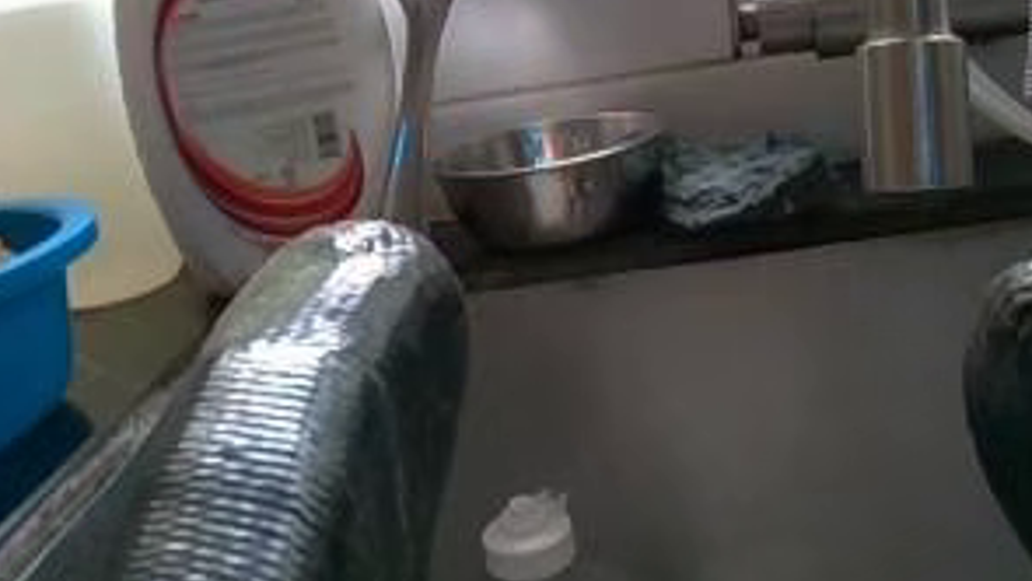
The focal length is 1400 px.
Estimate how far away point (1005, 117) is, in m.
0.454
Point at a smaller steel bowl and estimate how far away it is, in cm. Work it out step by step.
Position in the image: (561, 180)
Endpoints: (452, 203), (658, 162)
Apparent size = √((658 - 452)² + (203 - 162)²) = 210 px
Real size ≈ 7.5 cm
Depth = focal length · real size / apparent size = 1400 · 7.5 / 210 = 50.0 cm
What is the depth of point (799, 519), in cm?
51.5
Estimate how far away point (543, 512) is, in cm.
45.0
